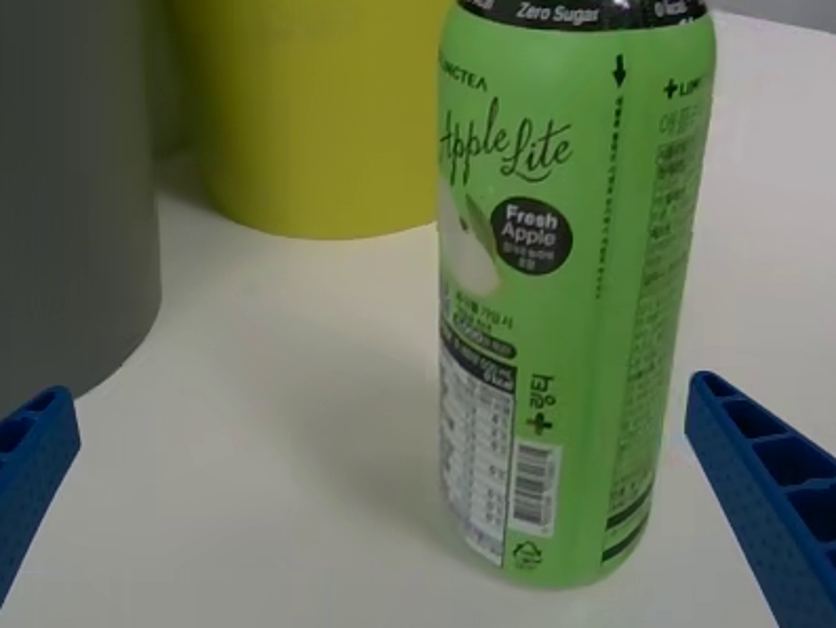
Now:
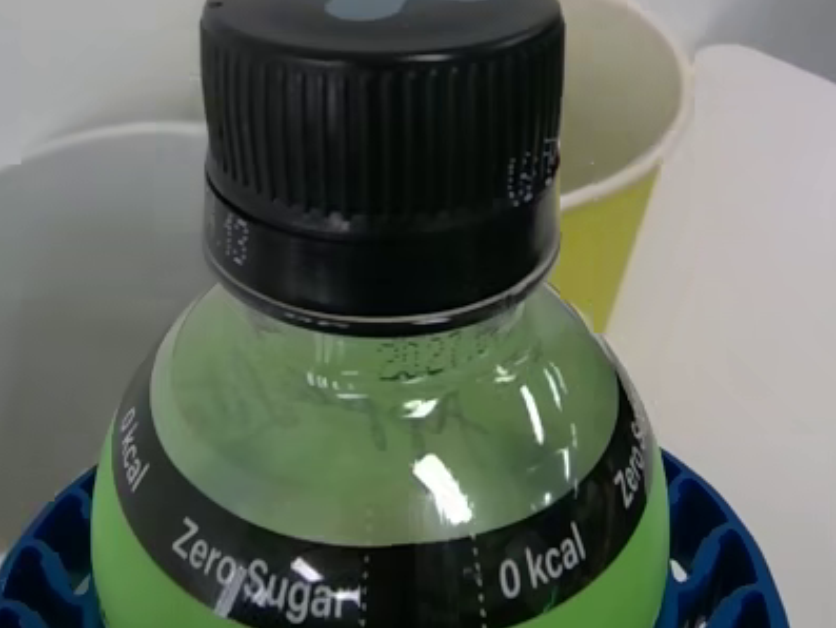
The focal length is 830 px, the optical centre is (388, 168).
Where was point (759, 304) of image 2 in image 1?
hidden
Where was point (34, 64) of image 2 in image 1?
out of view
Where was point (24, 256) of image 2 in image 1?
out of view
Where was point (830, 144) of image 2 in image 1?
[749, 44]
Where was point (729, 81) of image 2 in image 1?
hidden
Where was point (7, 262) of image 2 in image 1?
out of view
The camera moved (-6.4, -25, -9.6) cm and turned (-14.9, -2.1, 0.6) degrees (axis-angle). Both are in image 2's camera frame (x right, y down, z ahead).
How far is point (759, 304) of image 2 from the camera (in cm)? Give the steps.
In image 1: hidden, so can't triangulate
Estimated depth ≈ 58.1 cm
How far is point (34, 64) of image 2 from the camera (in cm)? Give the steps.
In image 1: out of view, so can't triangulate
Estimated depth ≈ 35.7 cm
